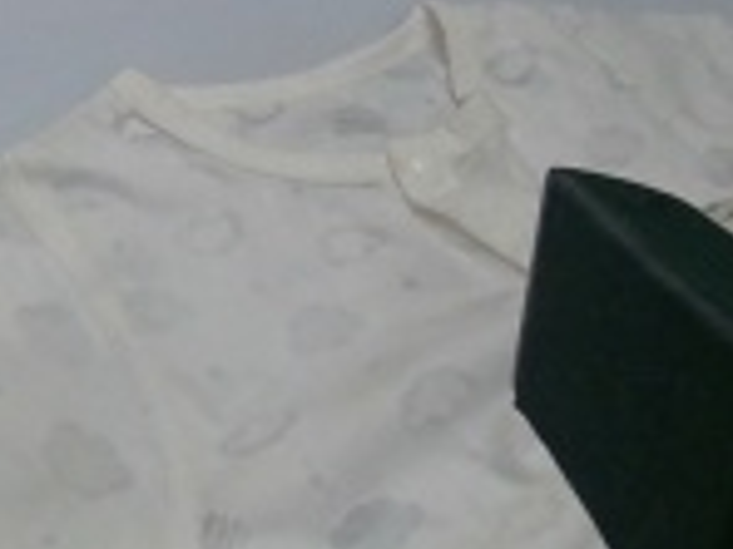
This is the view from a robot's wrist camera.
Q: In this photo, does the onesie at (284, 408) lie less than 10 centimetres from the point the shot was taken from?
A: nope
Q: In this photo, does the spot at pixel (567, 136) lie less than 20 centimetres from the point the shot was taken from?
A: nope
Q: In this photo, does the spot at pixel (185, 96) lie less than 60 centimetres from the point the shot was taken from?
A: yep
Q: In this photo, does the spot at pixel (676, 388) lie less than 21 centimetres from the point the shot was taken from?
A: yep
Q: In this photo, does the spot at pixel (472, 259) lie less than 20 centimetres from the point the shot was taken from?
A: nope
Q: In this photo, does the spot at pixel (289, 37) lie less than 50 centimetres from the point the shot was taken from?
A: yep
